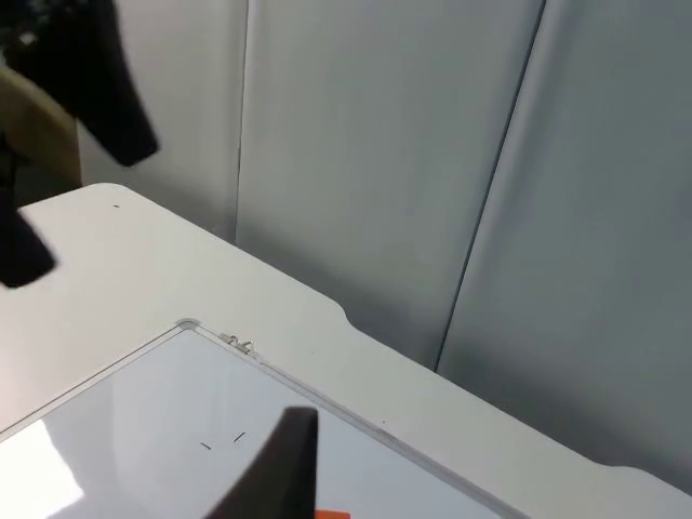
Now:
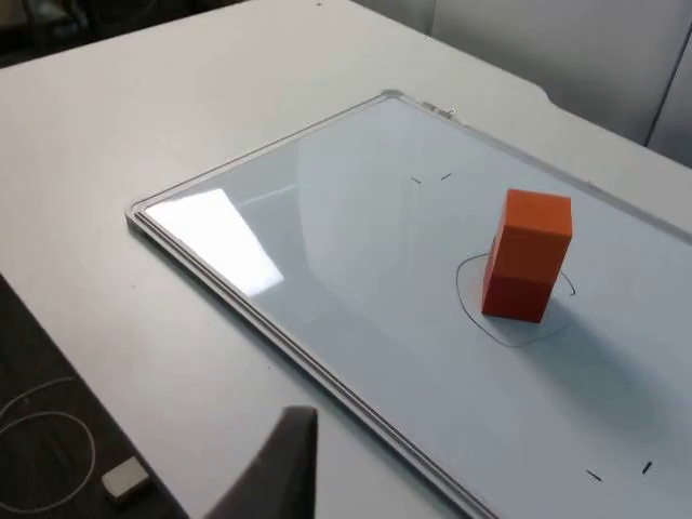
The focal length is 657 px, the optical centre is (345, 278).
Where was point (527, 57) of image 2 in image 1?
[326, 270]
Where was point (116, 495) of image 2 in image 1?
out of view
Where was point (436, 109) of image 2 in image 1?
[233, 342]
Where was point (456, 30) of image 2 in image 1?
[259, 236]
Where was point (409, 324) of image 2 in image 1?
out of view
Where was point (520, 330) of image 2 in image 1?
out of view
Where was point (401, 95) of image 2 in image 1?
[197, 326]
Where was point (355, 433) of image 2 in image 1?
out of view
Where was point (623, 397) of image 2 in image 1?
out of view
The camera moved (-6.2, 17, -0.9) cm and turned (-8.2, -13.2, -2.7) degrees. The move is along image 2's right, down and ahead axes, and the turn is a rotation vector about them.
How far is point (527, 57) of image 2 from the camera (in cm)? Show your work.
Same point in image 1: (326, 270)
Lens distortion: small
Without the rotation = (326, 270) rotated by (8.2, 13.2, 2.7) degrees = (483, 176)
Shift in y = 176 − 57 = 119 px
Pixels from centre = 176 − 278 = -102 px
Depth = (focal length × move down − pixels from centre × move ahead) ÷ shift = (657 × 17 − (-102) × (-0.9)) ÷ 119 = (11169 − 91.8) ÷ 119 = 11077.2 ÷ 119 = 93.1 cm
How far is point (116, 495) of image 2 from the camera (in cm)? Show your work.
Same point in image 1: out of view, so can't triangulate
Depth ≈ 120.5 cm
